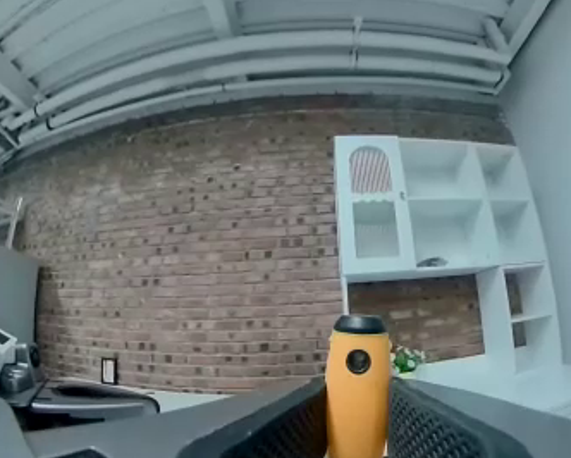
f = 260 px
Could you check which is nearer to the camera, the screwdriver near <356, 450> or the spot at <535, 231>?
the screwdriver near <356, 450>
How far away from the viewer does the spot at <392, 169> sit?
105.5 centimeters
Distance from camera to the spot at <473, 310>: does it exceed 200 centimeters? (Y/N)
N
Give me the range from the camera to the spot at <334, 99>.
163.8 centimeters
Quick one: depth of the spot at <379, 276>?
101.9 centimeters
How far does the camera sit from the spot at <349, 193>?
105.0 centimeters
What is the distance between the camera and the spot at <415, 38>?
115.5 centimeters
